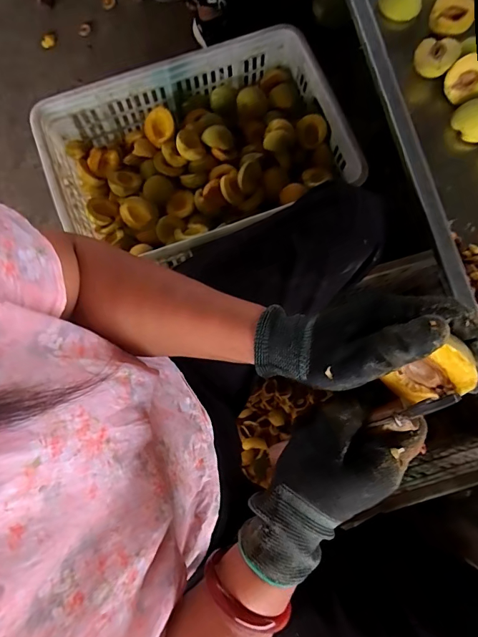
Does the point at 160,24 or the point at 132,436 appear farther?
the point at 160,24

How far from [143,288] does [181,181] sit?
0.47 metres

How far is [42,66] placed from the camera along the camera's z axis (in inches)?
40.27

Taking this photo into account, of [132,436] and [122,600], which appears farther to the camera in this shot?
[132,436]

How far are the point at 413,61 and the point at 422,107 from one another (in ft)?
0.20

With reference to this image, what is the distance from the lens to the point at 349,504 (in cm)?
24.8

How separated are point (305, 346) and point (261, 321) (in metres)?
0.04

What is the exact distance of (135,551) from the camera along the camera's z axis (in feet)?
0.86

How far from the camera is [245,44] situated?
2.404 feet

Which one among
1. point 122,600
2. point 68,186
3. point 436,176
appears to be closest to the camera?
point 122,600

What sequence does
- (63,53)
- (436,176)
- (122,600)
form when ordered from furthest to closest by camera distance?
1. (63,53)
2. (436,176)
3. (122,600)

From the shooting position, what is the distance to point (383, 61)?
20.40 inches

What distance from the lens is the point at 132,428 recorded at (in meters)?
0.30

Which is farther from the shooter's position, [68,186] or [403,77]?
[68,186]

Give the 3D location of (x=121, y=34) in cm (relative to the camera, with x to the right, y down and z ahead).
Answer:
(-30.3, -73.1, 102.9)

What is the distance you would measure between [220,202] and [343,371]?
0.54 metres

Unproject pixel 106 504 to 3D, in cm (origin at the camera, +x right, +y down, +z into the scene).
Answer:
(-8.9, 12.4, 26.7)

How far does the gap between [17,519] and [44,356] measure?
0.308ft

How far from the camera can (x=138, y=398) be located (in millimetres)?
315

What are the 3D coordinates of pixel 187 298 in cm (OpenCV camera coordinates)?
(-4.1, -1.6, 31.9)

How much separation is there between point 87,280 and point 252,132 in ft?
1.93

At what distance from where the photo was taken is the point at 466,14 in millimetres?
547

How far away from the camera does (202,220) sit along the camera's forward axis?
739mm
